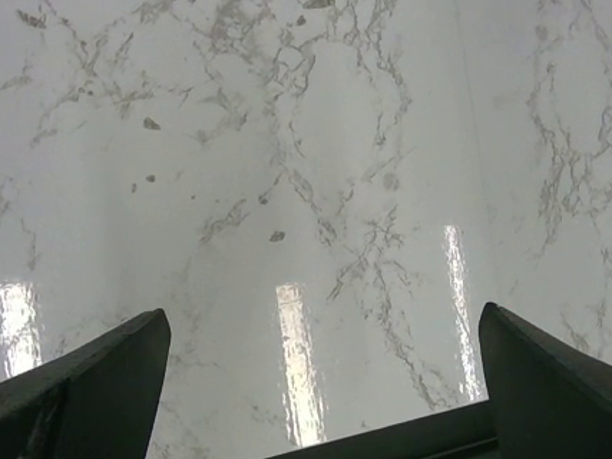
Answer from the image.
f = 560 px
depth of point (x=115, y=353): 11 centimeters.
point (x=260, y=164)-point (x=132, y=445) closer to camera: Point (x=132, y=445).
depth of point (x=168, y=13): 36 centimeters.
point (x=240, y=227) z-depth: 36 centimeters.
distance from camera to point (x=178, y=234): 35 centimeters.
